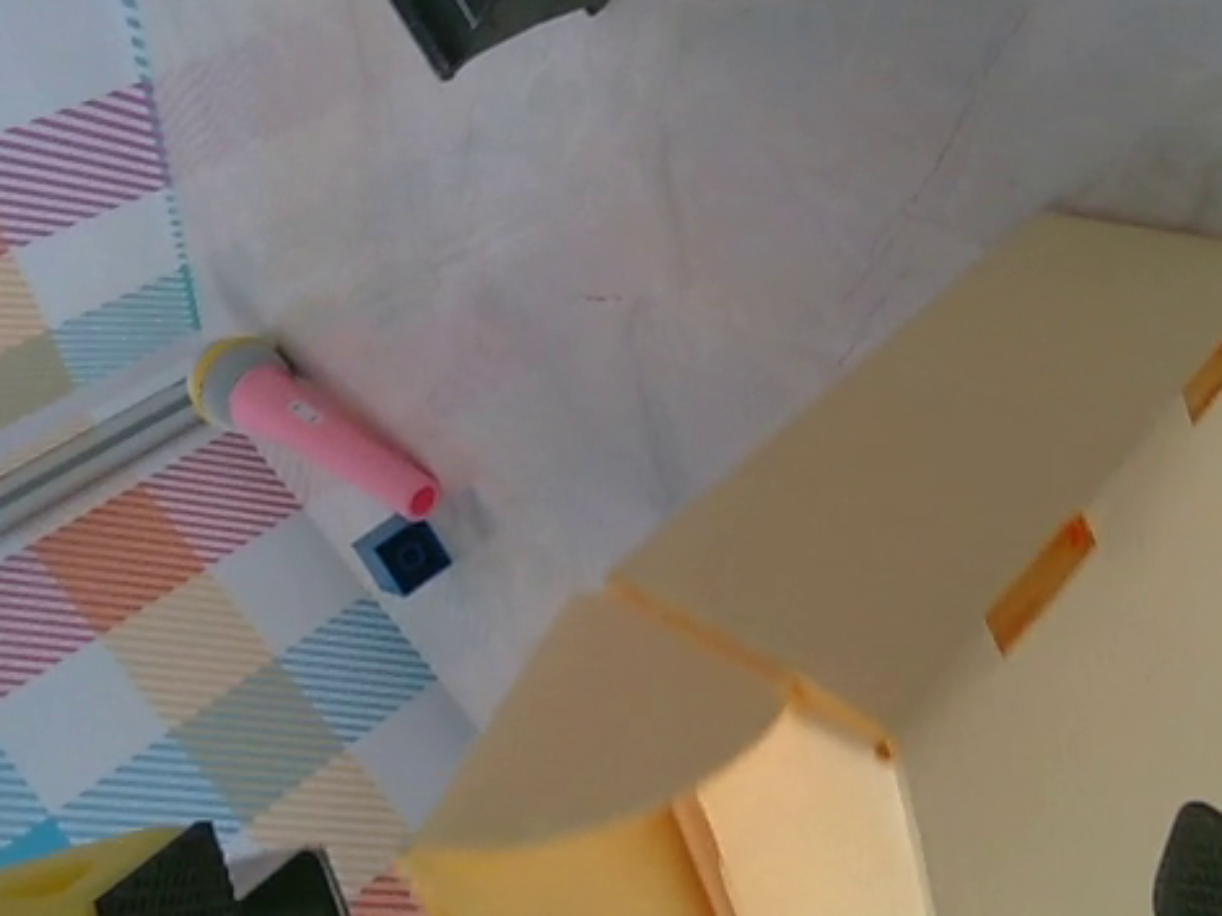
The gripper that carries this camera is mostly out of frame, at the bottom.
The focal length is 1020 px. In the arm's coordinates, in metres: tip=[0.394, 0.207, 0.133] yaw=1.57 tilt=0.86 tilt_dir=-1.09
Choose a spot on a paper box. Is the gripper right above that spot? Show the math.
Paper box: pixel (810, 810)
Spot straight below the gripper: (830, 743)
Gap right in the picture ~ -0.001 m
Gap up in the picture ~ -0.017 m
Picture right, in the arm's axes = (cos(yaw), sin(yaw)) = (cos(1.57), sin(1.57)) = (0.001, 1.000)
Picture up, in the arm's axes = (-sin(yaw), cos(yaw)) = (-1.000, 0.001)
Move = gap right * picture right + gap up * picture up = -0.001 * (0.001, 1.000) + (-0.017) * (-1.000, 0.001) = (0.017, -0.001) m
Target = tip + move = (0.394, 0.207) + (0.017, -0.001) = (0.411, 0.206) m
Length of the move = sqrt(0.017**2 + (-0.001)**2) = 0.017 m
Lined up (within 0.02 m)? 0.017 < 0.02, so yes
